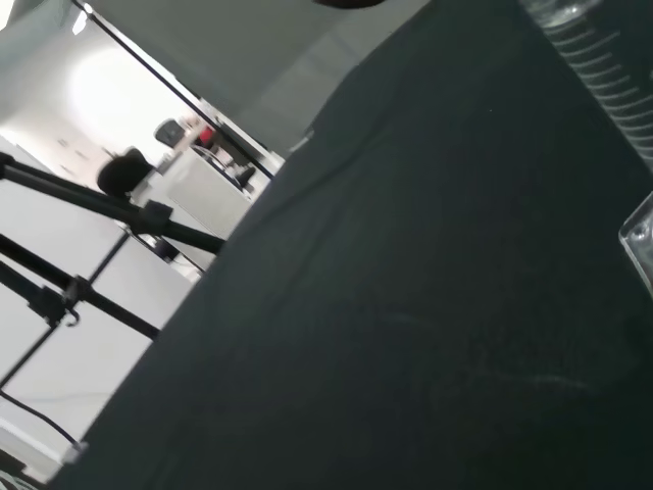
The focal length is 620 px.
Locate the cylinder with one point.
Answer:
(603, 78)

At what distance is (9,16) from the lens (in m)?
5.514

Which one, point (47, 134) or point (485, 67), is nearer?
point (485, 67)

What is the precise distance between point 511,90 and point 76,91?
6.307 meters

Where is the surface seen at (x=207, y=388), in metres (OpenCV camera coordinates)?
(-0.074, 0.086, 0.378)

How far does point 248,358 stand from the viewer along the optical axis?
0.360 m

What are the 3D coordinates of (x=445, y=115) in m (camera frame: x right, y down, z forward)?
(0.073, -0.083, 0.395)

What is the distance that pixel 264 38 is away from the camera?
167.5 centimetres

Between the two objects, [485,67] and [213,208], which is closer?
[485,67]

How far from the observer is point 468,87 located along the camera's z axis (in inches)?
15.75

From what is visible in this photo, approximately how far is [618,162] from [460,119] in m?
0.160

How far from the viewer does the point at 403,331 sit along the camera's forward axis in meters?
0.249

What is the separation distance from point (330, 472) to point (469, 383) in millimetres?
62

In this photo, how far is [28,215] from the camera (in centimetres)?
195.3

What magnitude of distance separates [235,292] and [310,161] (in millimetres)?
188

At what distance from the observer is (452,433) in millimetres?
186

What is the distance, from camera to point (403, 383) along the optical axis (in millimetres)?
223

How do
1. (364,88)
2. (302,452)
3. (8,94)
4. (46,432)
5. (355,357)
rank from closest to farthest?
(302,452), (355,357), (364,88), (46,432), (8,94)
